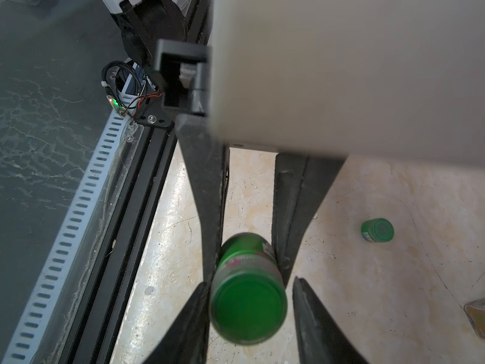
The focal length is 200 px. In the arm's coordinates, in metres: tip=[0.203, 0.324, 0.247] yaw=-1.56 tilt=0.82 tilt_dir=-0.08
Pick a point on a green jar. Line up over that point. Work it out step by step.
Green jar: pixel (247, 292)
Where the gripper would land: (252, 291)
Offset right in the image ≈ -0.003 m
Offset up in the image ≈ 0.002 m
Image right, in the arm's axes = (cos(yaw), sin(yaw)) = (cos(-1.56), sin(-1.56)) = (0.011, -1.000)
Image up, in the arm's axes = (-sin(yaw), cos(yaw)) = (1.000, 0.011)
Move = offset right * image right + offset up * image up = -0.003 * (0.011, -1.000) + 0.002 * (1.000, 0.011) = (0.002, 0.003) m
New position = tip + move = (0.203, 0.324) + (0.002, 0.003) = (0.205, 0.327) m
Length of the move = sqrt(0.002^2 + 0.003^2) = 0.004 m
Lined up to begin with (within 0.02 m)? 0.004 < 0.02, so yes
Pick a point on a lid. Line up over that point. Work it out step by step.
Lid: pixel (382, 225)
Where the gripper would land: (252, 291)
Offset right in the image ≈ 0.218 m
Offset up in the image ≈ 0.059 m
Image right, in the arm's axes = (cos(yaw), sin(yaw)) = (cos(-1.56), sin(-1.56)) = (0.011, -1.000)
Image up, in the arm's axes = (-sin(yaw), cos(yaw)) = (1.000, 0.011)
Move = offset right * image right + offset up * image up = 0.218 * (0.011, -1.000) + 0.059 * (1.000, 0.011) = (0.061, -0.217) m
New position = tip + move = (0.203, 0.324) + (0.061, -0.217) = (0.264, 0.107) m
Length of the move = sqrt(0.061^2 + (-0.217)^2) = 0.225 m
Lined up to begin with (within 0.02 m)? 0.225 >= 0.02, so no
